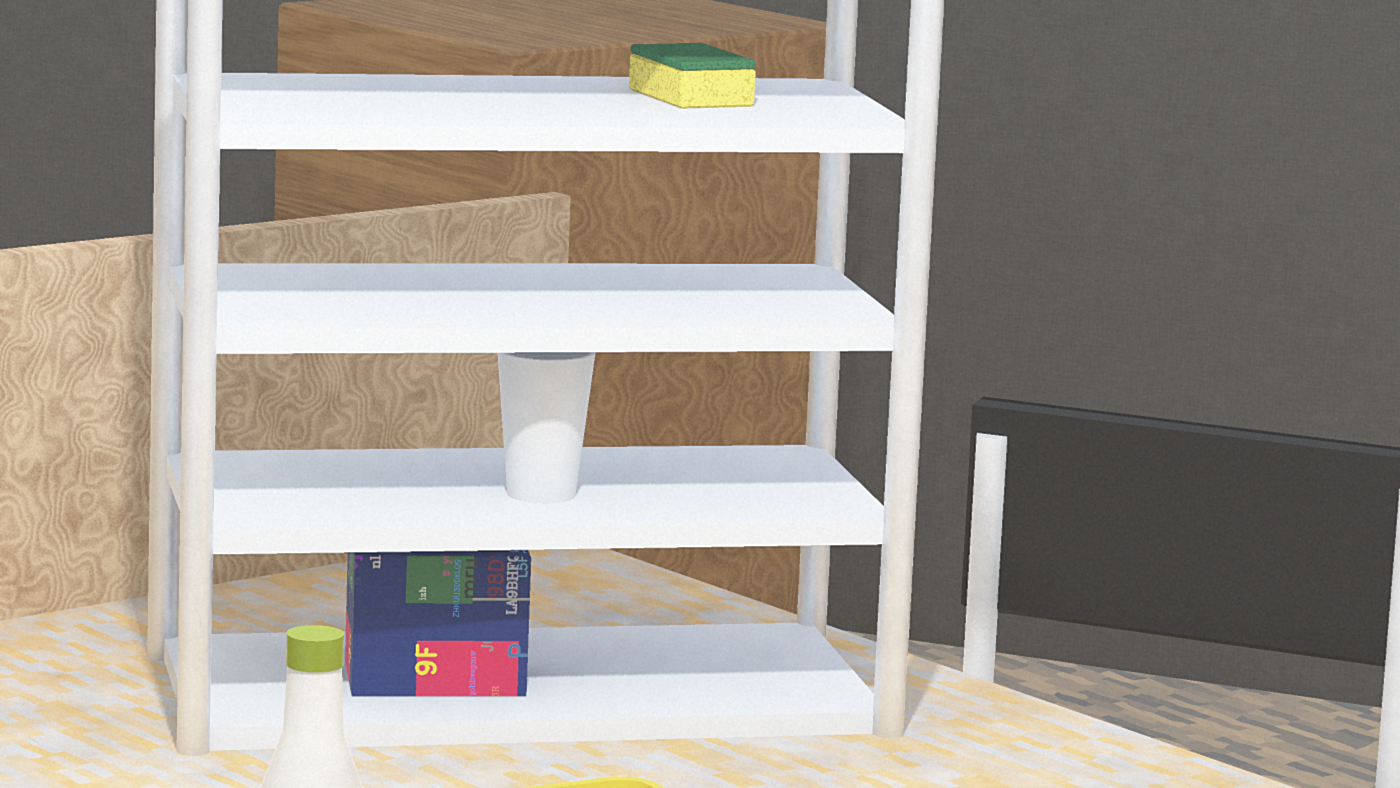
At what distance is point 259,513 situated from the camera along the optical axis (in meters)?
2.737

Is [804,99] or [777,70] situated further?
[777,70]

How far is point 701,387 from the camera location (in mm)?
4975

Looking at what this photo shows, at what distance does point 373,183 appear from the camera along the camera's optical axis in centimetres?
491.2

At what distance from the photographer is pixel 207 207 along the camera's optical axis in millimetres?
2630

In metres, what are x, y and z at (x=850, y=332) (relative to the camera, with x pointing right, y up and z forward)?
(0.100, 0.041, 2.751)

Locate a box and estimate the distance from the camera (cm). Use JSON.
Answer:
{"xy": [438, 623], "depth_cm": 279.4}

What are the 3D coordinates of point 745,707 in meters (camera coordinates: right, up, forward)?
(0.031, -0.212, 2.813)

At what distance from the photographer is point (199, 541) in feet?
8.783

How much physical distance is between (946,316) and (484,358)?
2.713 metres

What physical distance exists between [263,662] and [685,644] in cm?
30.4

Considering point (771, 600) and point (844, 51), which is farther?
point (771, 600)

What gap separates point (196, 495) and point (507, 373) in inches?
9.33

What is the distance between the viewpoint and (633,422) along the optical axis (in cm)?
491.5

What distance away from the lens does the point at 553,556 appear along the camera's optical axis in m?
3.235

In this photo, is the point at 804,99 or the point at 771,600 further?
the point at 771,600

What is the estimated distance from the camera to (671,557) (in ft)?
16.395

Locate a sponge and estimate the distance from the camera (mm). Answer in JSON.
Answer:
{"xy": [692, 75], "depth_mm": 2769}

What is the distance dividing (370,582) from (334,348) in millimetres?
187
